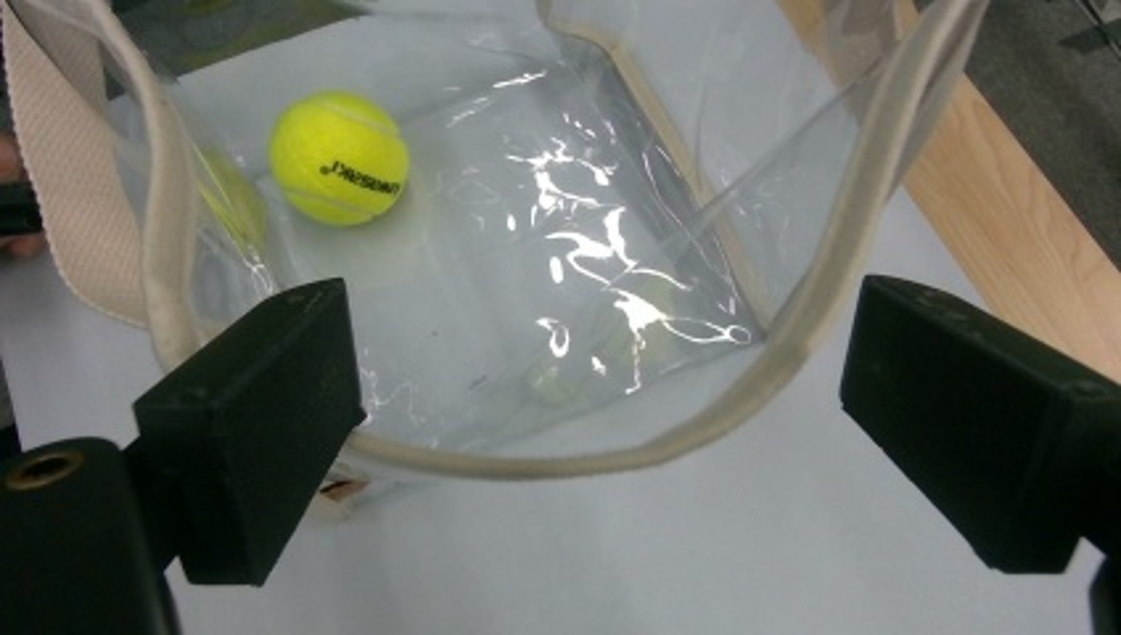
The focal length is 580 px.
Compared to 5 centimetres, is the ball located at (339,157) wider?
Yep
Guess how far the ball located at (339,157) is from the lens. In centimetres, please.
About 28.1 centimetres
